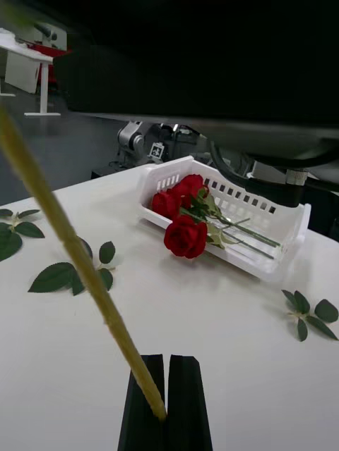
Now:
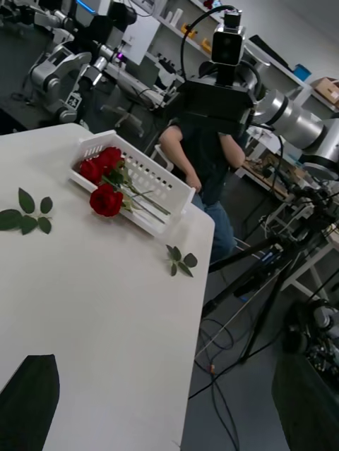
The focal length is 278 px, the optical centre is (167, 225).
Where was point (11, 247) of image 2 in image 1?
[54, 315]
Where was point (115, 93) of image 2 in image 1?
[201, 141]
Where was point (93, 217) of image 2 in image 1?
[172, 261]
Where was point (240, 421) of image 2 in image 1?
out of view
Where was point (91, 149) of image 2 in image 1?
[165, 179]
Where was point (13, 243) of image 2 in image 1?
[59, 308]
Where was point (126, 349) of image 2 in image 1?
out of view
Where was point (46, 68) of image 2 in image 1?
[131, 128]
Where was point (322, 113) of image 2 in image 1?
out of view
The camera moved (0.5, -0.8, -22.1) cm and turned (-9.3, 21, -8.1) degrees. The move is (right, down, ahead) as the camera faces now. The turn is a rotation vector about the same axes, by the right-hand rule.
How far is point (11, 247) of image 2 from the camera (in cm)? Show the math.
Same point in image 1: (54, 315)
Lens distortion: small
Without the rotation = (54, 315) rotated by (9.3, -21, 8.1) degrees = (-97, 256)
Shift in x = -97 - 11 = -108 px
Pixels from centre = -97 - 167 = -264 px
Depth = (focal length * move right - pixels from centre * move ahead) / shift = (278 * 0.5 - (-264) * (-22.1)) / (-108) = (139 - 5834.4) / (-108) = -5695.4 / (-108) = 52.7 cm
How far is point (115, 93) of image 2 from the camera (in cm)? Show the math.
Same point in image 1: (201, 141)
Lens distortion: small
Without the rotation = (201, 141) rotated by (9.3, -21, 8.1) degrees = (113, 85)
Shift in y = 85 - 93 = -8 px, too small to triangulate
Depth ≈ 511.0 cm
